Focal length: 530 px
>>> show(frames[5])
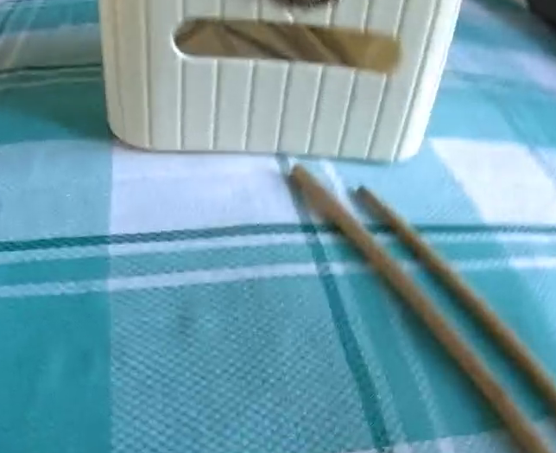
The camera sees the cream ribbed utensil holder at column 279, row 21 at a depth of 21 cm.
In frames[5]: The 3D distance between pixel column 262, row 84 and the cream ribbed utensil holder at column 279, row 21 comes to 3 cm.
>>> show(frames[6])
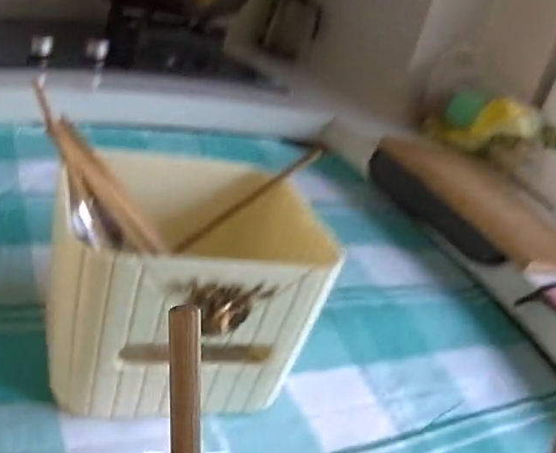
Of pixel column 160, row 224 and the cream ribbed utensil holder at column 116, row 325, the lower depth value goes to the cream ribbed utensil holder at column 116, row 325.
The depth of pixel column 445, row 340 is 52 cm.
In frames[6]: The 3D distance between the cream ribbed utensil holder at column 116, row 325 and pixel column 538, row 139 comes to 96 cm.
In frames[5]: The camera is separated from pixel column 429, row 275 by 21 cm.
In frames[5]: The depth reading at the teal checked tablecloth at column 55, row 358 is 15 cm.
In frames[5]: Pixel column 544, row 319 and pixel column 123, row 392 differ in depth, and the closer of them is pixel column 123, row 392.
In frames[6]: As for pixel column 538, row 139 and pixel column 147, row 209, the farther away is pixel column 538, row 139.
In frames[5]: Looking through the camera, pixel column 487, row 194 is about 26 cm away.
